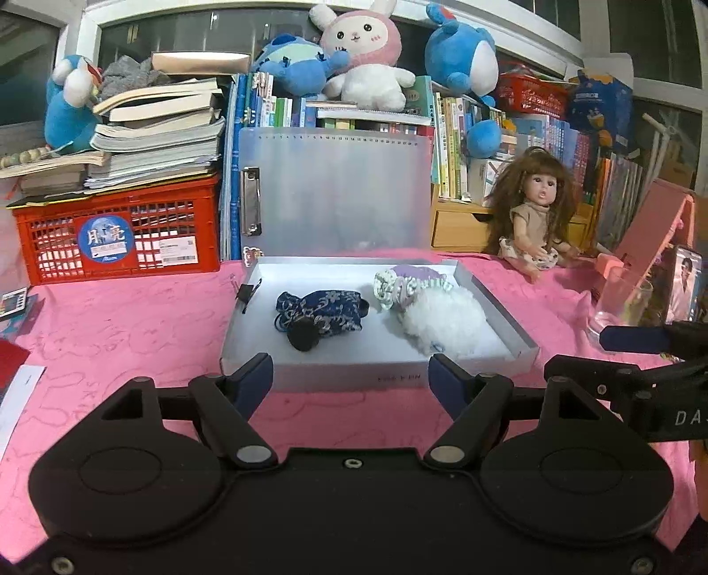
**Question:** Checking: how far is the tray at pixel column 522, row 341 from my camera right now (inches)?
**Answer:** The depth is 12.5 in.

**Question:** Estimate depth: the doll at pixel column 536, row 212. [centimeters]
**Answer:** Estimated at 56.2 cm.

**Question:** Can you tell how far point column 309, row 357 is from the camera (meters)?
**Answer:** That's 0.315 m.

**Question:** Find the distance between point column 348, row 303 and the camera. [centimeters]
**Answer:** Point column 348, row 303 sits about 35.7 cm away.

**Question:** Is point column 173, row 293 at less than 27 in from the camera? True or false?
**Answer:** true

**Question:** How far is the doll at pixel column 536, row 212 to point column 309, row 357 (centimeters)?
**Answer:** It's about 51.0 cm.

